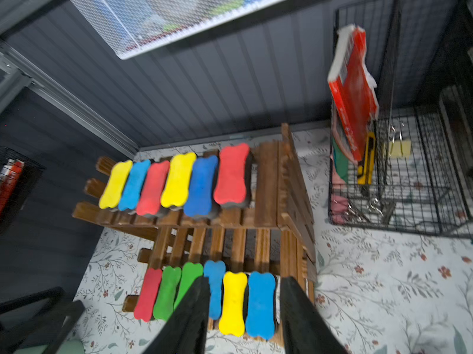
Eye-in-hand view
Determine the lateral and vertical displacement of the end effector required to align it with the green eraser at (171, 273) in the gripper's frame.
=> left: 126 mm; down: 200 mm
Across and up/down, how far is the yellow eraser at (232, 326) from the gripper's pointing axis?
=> left: 19 mm; down: 203 mm
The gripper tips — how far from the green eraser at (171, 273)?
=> 287 mm
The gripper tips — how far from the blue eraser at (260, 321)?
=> 210 mm
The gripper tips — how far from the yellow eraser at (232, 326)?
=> 224 mm
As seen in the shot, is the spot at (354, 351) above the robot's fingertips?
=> no
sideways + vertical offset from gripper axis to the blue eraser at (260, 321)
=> right: 17 mm; down: 189 mm
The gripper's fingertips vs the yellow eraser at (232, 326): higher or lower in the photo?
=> higher
